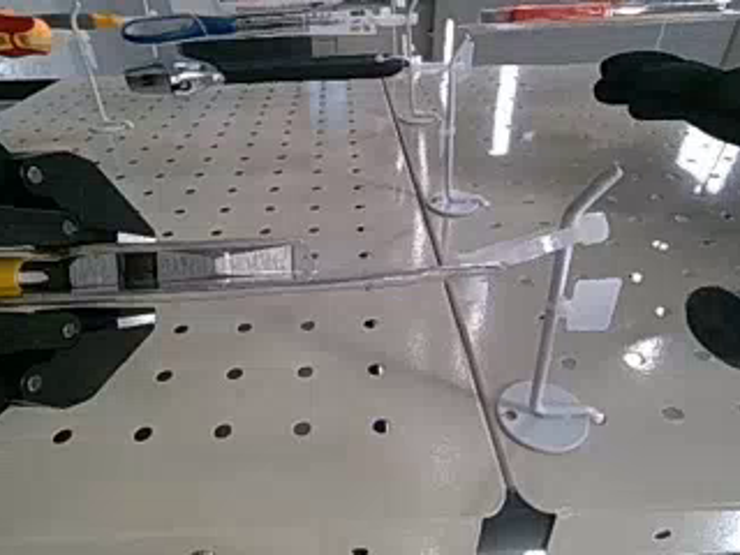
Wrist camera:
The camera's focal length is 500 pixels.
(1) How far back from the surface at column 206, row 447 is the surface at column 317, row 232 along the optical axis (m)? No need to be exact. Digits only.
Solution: 0.12
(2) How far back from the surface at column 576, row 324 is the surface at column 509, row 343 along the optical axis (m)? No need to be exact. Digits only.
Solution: 0.07
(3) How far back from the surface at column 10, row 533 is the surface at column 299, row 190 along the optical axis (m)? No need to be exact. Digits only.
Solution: 0.19
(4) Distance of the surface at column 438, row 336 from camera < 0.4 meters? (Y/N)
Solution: Y.
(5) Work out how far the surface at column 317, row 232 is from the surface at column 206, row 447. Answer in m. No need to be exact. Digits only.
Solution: 0.15
